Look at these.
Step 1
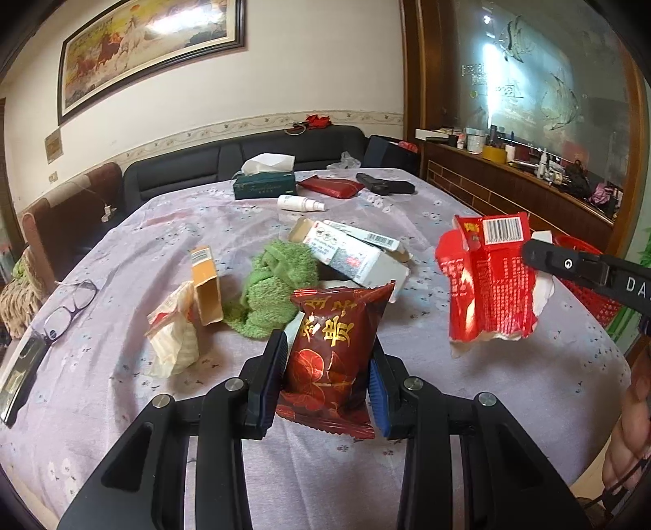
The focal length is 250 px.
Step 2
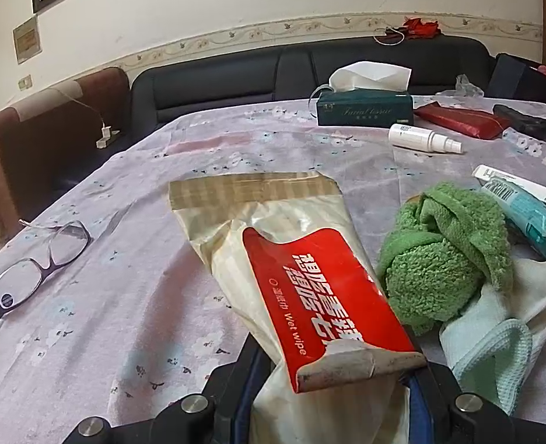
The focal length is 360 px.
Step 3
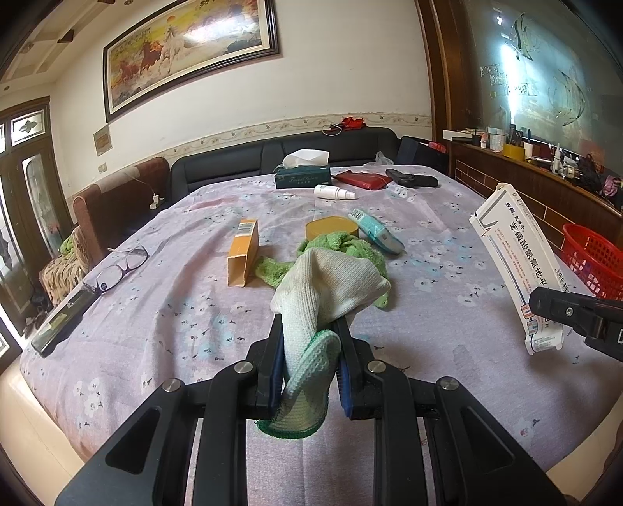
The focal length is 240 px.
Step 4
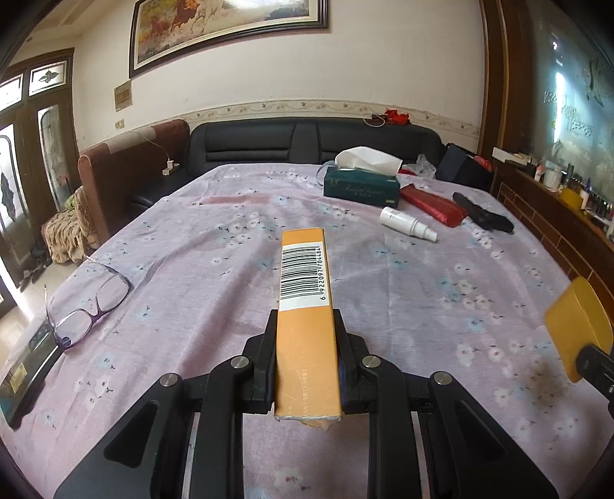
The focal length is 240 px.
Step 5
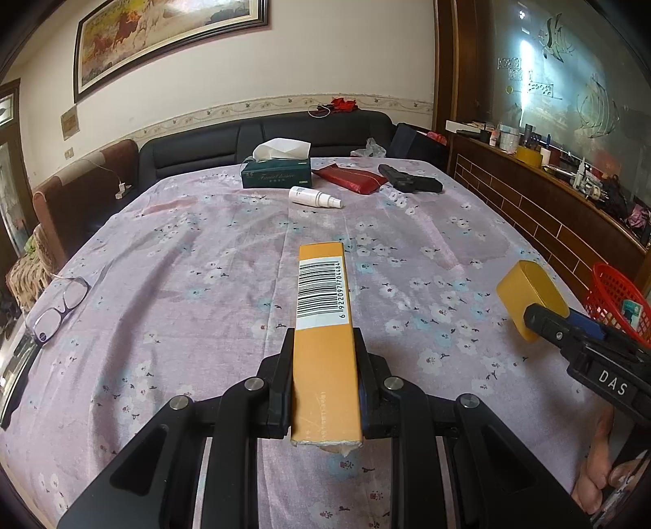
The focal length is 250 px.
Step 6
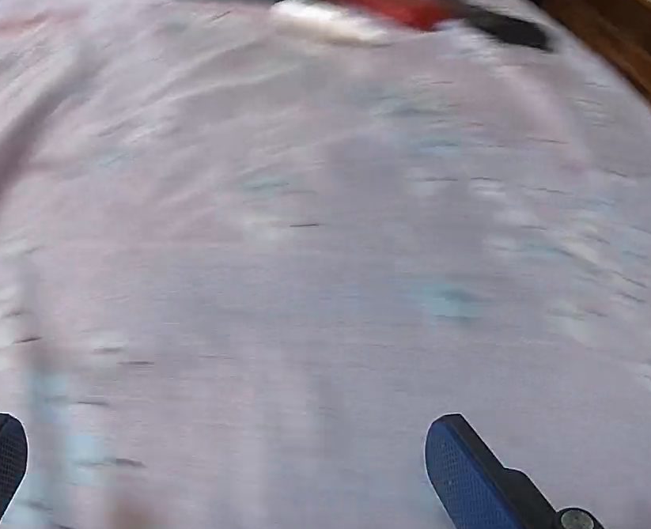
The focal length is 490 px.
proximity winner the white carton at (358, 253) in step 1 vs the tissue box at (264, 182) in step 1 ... the white carton
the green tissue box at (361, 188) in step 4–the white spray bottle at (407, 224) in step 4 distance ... 0.119 m
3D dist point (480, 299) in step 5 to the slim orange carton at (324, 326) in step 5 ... 0.225 m
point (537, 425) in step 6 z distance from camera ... 0.170 m
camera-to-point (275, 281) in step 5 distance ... 0.273 m
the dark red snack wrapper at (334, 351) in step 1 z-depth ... 0.092 m
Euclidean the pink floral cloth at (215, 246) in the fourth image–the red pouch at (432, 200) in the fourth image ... 0.421 m
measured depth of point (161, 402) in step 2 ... 0.168 m
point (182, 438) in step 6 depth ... 0.148 m
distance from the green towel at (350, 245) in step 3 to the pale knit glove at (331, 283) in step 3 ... 0.124 m
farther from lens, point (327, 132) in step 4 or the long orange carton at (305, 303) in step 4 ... point (327, 132) in step 4
